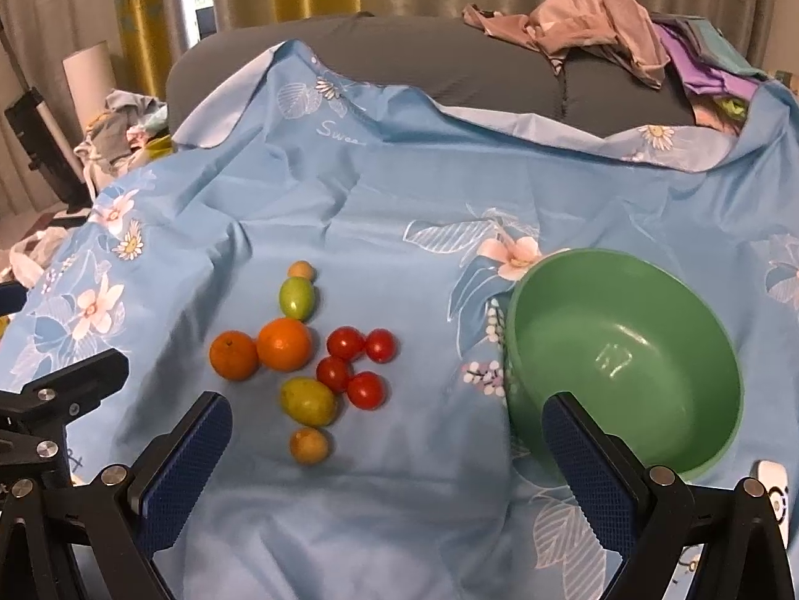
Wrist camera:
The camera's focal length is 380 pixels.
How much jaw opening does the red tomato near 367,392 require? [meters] 0.029 meters
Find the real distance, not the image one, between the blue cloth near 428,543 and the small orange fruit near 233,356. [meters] 0.202 meters
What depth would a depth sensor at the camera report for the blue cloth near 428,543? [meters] 0.200 meters
